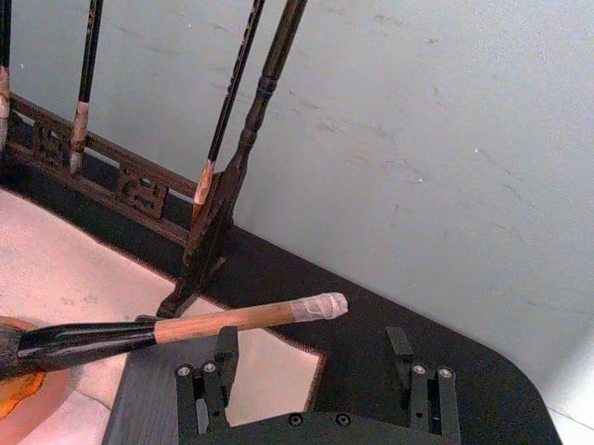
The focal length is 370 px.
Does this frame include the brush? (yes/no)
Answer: Yes.
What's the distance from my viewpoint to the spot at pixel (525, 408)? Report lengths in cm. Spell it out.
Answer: Thirty-seven centimetres.
